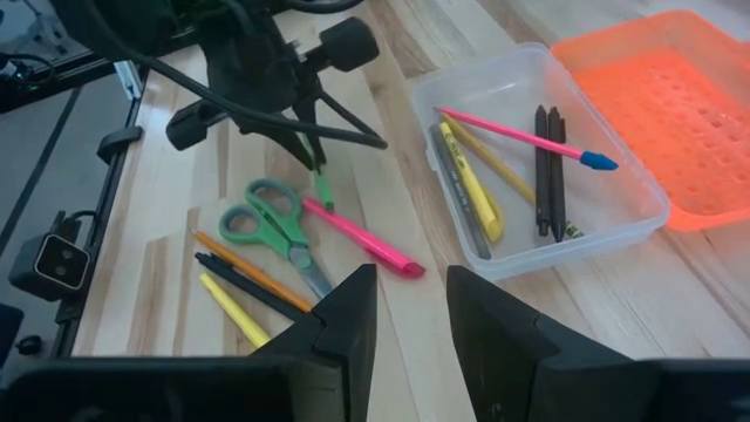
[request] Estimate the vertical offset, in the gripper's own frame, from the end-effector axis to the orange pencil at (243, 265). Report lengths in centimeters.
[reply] Go 10.1 cm down.
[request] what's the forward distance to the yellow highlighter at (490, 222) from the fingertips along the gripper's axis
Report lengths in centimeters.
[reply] That'd be 17.2 cm.
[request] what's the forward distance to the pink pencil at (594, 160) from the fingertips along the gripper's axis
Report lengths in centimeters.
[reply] That'd be 18.0 cm.
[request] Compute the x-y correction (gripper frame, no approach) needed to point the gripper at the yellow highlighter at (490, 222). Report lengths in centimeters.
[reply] You'd move 7.5 cm right and 5.0 cm down.
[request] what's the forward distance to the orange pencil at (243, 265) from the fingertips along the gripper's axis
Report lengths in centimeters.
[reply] That'd be 19.7 cm.
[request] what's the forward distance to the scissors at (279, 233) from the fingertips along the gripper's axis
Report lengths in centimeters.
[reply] That'd be 21.7 cm.
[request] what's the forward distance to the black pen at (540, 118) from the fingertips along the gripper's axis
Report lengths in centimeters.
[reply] That'd be 25.1 cm.
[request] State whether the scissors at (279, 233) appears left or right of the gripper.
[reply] Left, judging by the image.
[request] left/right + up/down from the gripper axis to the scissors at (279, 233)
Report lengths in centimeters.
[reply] Move the gripper 9.7 cm left and 8.0 cm down.
